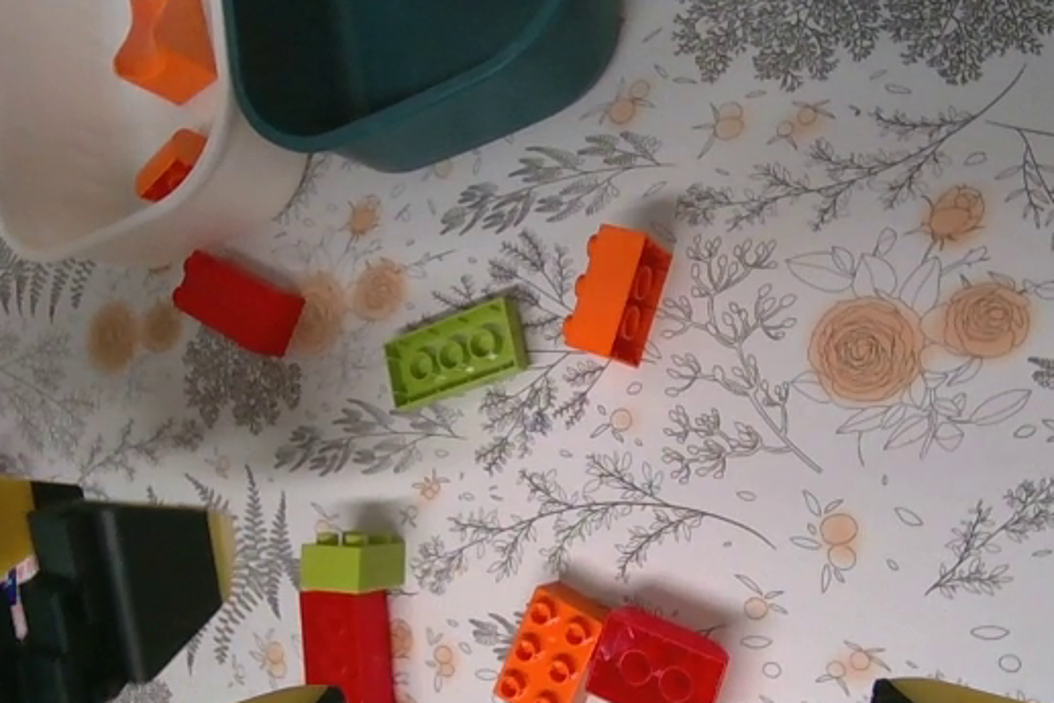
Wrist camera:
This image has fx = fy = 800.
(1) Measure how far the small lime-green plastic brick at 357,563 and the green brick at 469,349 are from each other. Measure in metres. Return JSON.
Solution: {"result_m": 0.10}
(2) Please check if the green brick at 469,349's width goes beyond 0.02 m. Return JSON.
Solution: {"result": true}
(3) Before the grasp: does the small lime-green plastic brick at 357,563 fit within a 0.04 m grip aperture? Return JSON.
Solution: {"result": true}
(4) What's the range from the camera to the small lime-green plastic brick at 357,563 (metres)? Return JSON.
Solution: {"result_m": 0.33}
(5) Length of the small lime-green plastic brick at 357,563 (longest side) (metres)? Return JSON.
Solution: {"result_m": 0.04}
